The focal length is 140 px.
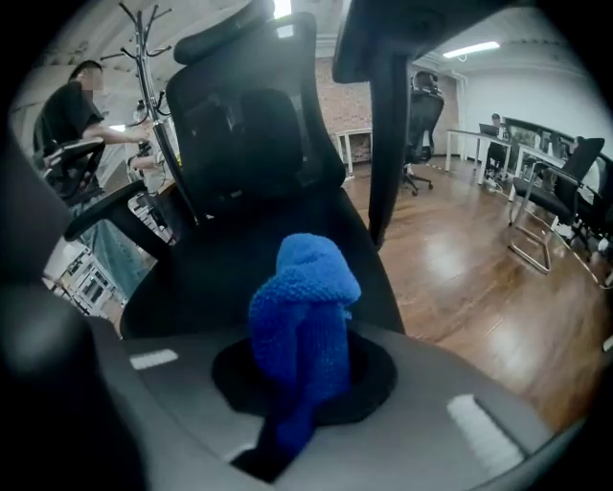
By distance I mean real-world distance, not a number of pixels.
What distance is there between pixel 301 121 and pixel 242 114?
0.484 ft

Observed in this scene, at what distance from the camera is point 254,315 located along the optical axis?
6.5 centimetres

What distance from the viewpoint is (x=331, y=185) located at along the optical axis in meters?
0.371

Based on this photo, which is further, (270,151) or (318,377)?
(270,151)

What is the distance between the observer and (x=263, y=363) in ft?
0.200

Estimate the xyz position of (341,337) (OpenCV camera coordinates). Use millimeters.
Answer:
(18, 49, 67)

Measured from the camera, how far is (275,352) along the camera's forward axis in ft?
0.200

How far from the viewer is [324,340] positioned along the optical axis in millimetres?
64

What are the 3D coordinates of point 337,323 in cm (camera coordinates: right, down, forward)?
(1.5, 4.1, 6.8)

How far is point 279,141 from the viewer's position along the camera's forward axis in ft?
0.994

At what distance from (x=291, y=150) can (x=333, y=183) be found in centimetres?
13.8

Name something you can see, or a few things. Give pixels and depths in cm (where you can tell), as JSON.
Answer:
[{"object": "seat", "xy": [238, 259]}, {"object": "cloth", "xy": [301, 296], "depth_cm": 6.4}]

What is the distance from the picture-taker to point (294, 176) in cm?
35.4

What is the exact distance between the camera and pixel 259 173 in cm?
34.2

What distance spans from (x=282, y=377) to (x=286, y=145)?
39.6cm

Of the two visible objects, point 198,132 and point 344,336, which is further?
point 198,132

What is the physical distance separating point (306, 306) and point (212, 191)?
45.3 centimetres
